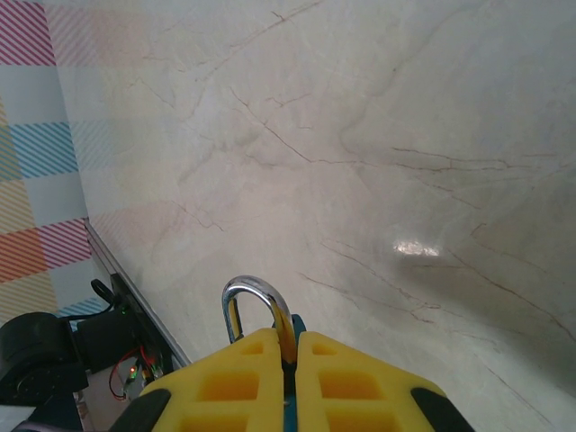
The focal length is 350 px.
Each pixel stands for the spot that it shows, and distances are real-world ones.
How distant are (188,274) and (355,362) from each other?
8.34 inches

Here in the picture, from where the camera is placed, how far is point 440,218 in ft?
0.31

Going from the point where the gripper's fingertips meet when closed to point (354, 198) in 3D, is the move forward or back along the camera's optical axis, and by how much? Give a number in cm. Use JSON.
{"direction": "forward", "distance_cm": 2.6}

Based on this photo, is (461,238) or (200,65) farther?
(200,65)

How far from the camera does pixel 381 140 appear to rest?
10.5 centimetres

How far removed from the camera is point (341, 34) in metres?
0.11

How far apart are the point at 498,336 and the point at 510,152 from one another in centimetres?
4.7

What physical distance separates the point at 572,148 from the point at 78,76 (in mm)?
479

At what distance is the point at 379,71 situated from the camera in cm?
10.0

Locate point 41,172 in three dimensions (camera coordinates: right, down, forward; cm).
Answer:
(-41.1, -7.6, 59.5)

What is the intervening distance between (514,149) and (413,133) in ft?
0.08

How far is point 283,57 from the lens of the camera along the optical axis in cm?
13.0

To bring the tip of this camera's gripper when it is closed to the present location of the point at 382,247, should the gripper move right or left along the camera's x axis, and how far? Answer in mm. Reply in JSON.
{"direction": "right", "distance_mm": 30}

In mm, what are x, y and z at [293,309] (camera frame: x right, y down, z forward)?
(5, 42, 163)

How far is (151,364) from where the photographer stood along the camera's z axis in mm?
404

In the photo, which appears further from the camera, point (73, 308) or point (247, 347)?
point (73, 308)

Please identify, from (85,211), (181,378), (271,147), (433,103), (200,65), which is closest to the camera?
(181,378)

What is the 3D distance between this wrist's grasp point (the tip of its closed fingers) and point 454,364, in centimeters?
5.0

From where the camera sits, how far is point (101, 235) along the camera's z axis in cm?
54.2

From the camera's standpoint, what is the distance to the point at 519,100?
7.5cm

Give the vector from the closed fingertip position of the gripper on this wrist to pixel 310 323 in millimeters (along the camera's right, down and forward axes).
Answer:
(10, 12, 63)

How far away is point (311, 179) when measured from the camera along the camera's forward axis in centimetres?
13.3

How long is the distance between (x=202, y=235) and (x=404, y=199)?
0.499ft

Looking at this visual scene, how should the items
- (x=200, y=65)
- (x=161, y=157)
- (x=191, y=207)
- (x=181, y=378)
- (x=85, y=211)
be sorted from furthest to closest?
(x=85, y=211) → (x=161, y=157) → (x=191, y=207) → (x=200, y=65) → (x=181, y=378)

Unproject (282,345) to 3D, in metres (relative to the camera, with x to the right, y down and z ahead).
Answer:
(0.000, 0.030, 0.083)

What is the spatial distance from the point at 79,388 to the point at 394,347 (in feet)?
1.28

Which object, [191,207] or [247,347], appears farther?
[191,207]
